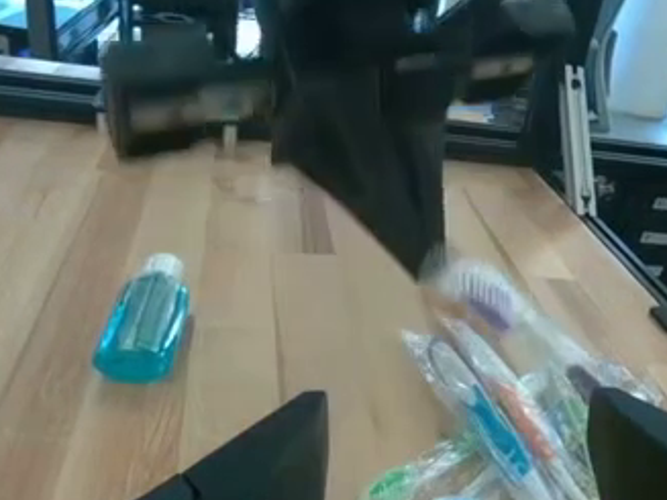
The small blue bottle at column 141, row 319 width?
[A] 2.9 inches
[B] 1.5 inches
[B]
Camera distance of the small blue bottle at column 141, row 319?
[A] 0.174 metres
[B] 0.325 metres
[B]
